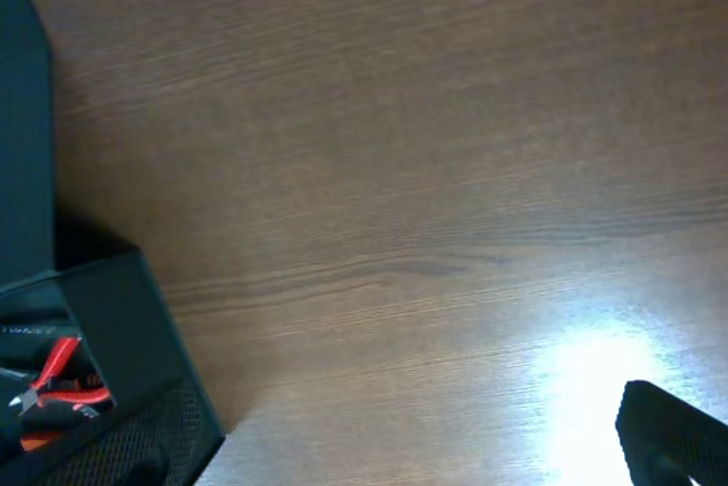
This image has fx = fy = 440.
The straight-line distance between the gripper tips and the lid is 34cm.
The pliers is located 38cm from the end effector's fingertips.
